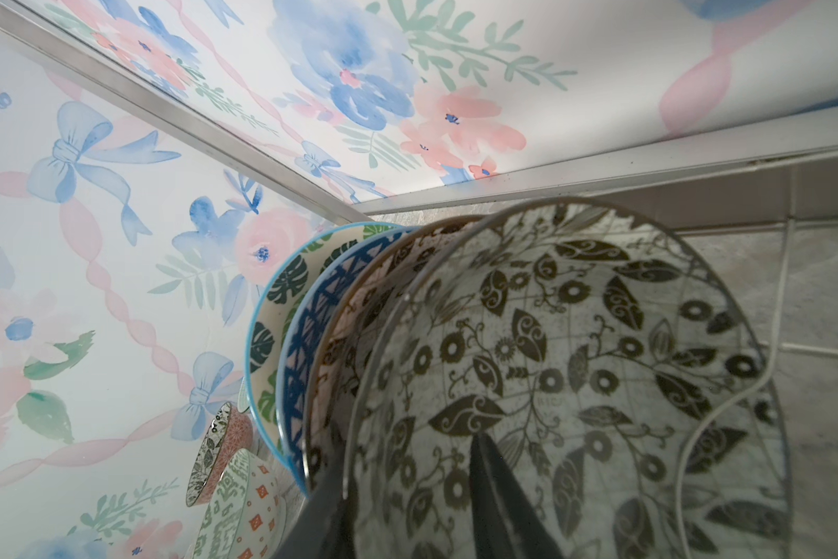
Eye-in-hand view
Give the along-axis distance from the fingertip plane to the floral bowl at (568, 337).
A) 5.9 centimeters
B) 3.7 centimeters
=> B)
The floral bowl at (568, 337) — how much sideways and how much up or down to line up?
A) left: 5.5 centimeters, up: 0.5 centimeters
B) right: 5.5 centimeters, up: 0.5 centimeters
=> B)
